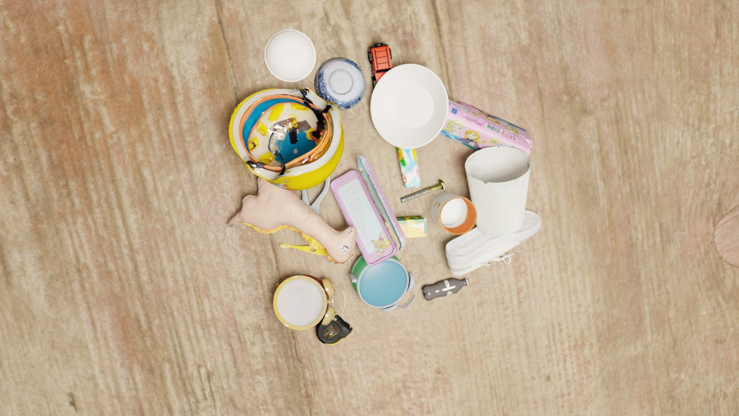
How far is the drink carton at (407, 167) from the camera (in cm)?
118.1
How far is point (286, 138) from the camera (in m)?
1.033
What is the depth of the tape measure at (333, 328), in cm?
122.2
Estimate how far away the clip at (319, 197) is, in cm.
118.1
